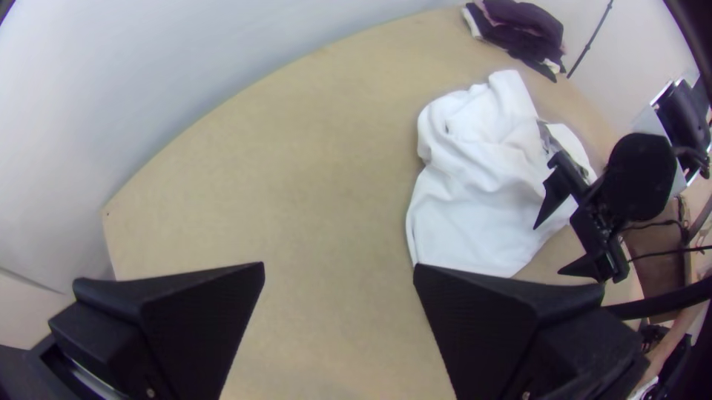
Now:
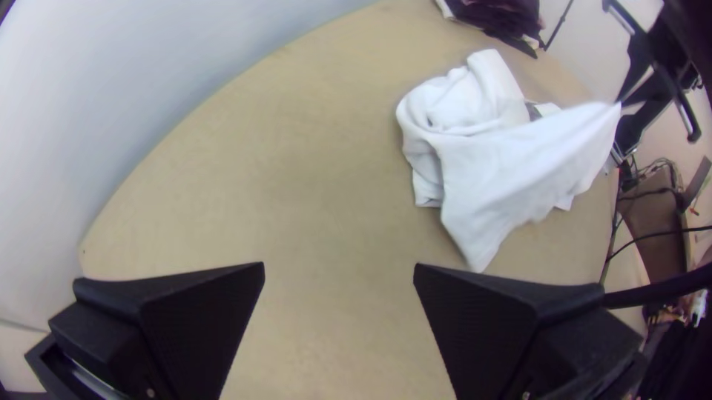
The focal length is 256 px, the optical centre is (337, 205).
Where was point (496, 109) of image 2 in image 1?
[510, 124]
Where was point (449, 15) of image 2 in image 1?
[477, 35]
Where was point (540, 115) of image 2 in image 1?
[550, 134]
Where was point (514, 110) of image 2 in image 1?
[526, 126]
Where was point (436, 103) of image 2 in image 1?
[455, 113]
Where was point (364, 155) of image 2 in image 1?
[384, 155]
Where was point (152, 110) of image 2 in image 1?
[191, 92]
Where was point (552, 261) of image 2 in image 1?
[549, 272]
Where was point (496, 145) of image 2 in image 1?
[503, 156]
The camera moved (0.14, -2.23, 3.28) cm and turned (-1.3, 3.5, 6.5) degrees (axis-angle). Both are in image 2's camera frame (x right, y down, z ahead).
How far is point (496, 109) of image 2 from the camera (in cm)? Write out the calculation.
In image 1: (510, 124)
Lens distortion: too large to triangulate
Depth ≈ 33.9 cm
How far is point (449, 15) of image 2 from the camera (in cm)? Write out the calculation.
In image 1: (477, 35)
Lens distortion: too large to triangulate
Depth ≈ 46.2 cm
